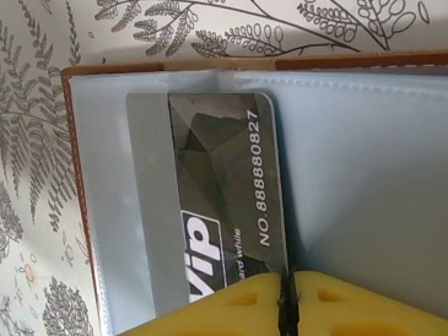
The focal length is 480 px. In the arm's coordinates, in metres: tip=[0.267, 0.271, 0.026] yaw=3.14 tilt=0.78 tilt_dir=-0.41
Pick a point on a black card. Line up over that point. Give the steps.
Black card: at (230, 174)
Spot straight below the gripper: (332, 268)
Gap right in the picture ~ -0.015 m
Gap up in the picture ~ 0.021 m
Picture right, in the arm's axes = (cos(yaw), sin(yaw)) = (cos(3.14), sin(3.14)) = (-1.000, 0.002)
Picture up, in the arm's axes = (-sin(yaw), cos(yaw)) = (-0.002, -1.000)
Move = gap right * picture right + gap up * picture up = -0.015 * (-1.000, 0.002) + 0.021 * (-0.002, -1.000) = (0.015, -0.021) m
New position = tip + move = (0.267, 0.271) + (0.015, -0.021) = (0.282, 0.250) m
Length of the move = sqrt(0.015**2 + (-0.021)**2) = 0.026 m
Lined up before the move (within 0.02 m)? 0.026 >= 0.02, so no
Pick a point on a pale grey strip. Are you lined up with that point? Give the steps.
Pale grey strip: at (145, 186)
Spot straight below the gripper: (332, 268)
Gap right in the picture ~ -0.050 m
Gap up in the picture ~ 0.012 m
Picture right, in the arm's axes = (cos(yaw), sin(yaw)) = (cos(3.14), sin(3.14)) = (-1.000, 0.002)
Picture up, in the arm's axes = (-sin(yaw), cos(yaw)) = (-0.002, -1.000)
Move = gap right * picture right + gap up * picture up = -0.050 * (-1.000, 0.002) + 0.012 * (-0.002, -1.000) = (0.050, -0.012) m
New position = tip + move = (0.267, 0.271) + (0.050, -0.012) = (0.317, 0.259) m
Length of the move = sqrt(0.050**2 + (-0.012)**2) = 0.051 m
Lined up (within 0.02 m)? 0.051 >= 0.02, so no
